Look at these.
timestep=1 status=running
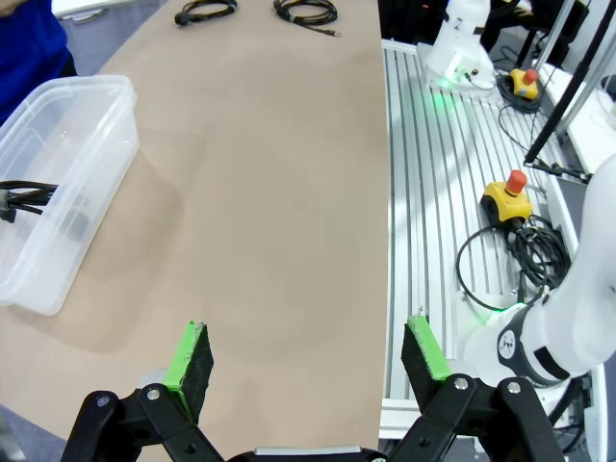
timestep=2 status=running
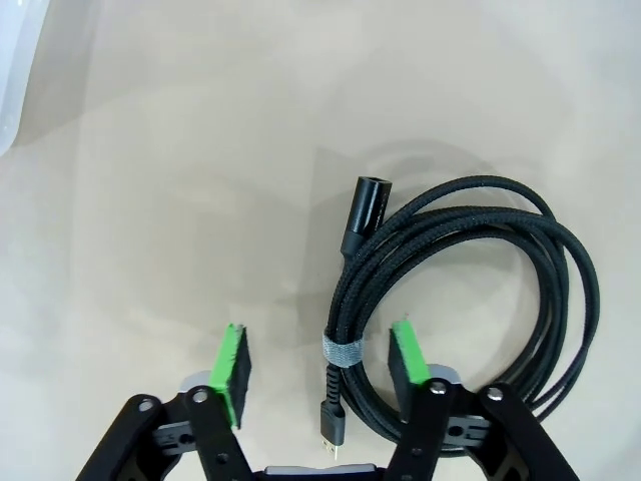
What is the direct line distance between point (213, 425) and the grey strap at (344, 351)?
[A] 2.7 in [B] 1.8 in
[A] 2.7 in

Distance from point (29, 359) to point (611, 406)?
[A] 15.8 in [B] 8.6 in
[A] 15.8 in

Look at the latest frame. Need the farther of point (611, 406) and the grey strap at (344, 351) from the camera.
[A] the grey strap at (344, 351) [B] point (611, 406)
[B] point (611, 406)

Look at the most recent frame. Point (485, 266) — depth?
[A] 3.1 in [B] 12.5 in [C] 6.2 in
[C] 6.2 in

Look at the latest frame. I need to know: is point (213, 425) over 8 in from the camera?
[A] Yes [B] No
[B] No

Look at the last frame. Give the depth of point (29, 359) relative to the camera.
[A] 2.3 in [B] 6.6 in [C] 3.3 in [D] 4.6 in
[B] 6.6 in

